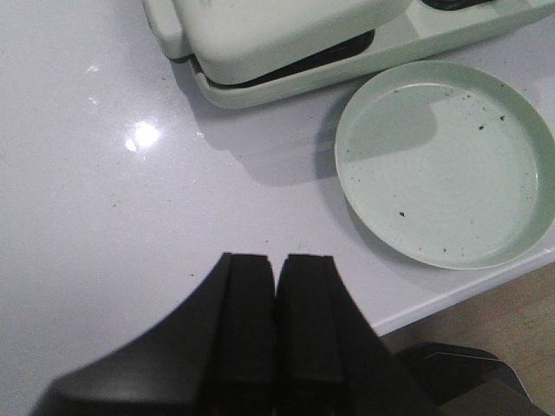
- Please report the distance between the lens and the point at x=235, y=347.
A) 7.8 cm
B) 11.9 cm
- A
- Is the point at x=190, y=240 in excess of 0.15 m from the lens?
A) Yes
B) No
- A
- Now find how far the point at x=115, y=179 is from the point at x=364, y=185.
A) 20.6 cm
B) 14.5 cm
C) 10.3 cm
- A
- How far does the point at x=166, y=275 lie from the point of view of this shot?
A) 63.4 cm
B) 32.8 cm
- B
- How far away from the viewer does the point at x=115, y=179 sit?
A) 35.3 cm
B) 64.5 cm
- A
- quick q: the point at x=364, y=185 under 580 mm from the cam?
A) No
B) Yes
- B
